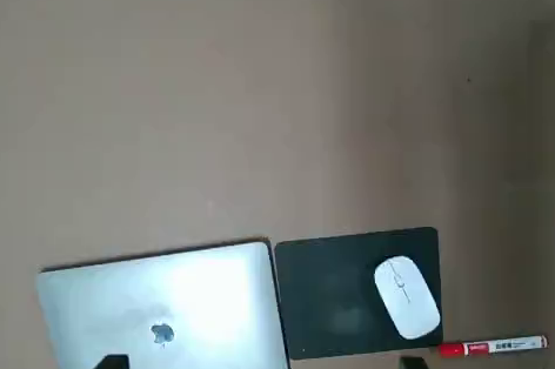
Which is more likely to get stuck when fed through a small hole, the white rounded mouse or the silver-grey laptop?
the silver-grey laptop
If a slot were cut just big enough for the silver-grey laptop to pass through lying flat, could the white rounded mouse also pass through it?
yes
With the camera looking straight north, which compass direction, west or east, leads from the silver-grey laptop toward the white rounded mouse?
east
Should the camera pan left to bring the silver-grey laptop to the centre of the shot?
yes
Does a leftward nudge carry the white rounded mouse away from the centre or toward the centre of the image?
toward the centre
